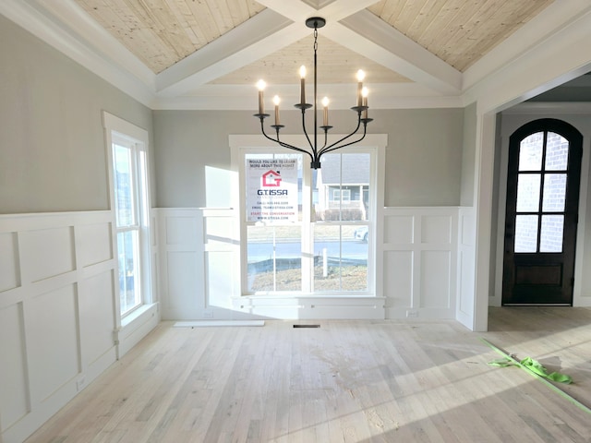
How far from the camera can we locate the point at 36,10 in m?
1.94

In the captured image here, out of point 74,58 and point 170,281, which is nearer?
point 74,58

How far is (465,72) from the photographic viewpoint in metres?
3.31

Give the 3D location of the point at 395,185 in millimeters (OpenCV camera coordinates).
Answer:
(1198, -425, 3746)

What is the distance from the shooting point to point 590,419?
2.07m

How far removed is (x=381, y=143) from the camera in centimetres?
368

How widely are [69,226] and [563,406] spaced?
3.76 metres

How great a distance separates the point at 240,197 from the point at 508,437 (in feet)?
10.2

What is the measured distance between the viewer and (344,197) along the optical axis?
384cm

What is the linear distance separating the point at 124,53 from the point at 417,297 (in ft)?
13.1

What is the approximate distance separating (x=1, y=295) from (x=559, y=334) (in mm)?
4828

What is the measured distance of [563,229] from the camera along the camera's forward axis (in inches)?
166

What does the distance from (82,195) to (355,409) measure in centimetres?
260

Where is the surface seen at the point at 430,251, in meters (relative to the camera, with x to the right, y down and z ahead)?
(1.63, 0.36, 3.78)

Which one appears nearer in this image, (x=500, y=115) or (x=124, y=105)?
(x=124, y=105)

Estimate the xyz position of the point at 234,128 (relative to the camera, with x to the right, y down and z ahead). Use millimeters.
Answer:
(-723, -1092, 3688)

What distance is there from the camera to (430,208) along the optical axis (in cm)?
374

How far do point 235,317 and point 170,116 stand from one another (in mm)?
2517

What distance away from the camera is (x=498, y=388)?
7.98ft

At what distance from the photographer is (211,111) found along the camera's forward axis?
3.67 metres

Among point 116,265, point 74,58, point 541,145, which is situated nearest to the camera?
point 74,58

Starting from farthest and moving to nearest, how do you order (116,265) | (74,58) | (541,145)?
(541,145), (116,265), (74,58)

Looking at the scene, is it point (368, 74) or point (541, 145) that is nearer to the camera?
point (368, 74)
